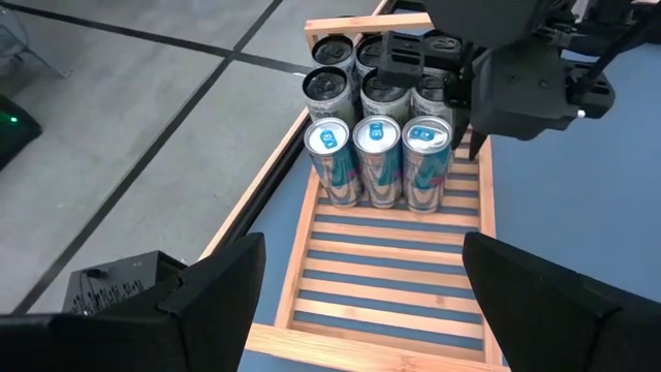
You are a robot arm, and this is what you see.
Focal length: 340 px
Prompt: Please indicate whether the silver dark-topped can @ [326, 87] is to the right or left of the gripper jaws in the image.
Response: left

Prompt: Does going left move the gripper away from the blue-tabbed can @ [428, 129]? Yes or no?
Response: yes

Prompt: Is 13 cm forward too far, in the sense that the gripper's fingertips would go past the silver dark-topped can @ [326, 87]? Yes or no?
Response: no

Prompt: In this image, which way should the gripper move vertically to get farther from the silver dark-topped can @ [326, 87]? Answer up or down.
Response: down

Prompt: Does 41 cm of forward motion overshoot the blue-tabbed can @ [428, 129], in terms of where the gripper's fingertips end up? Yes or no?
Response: yes

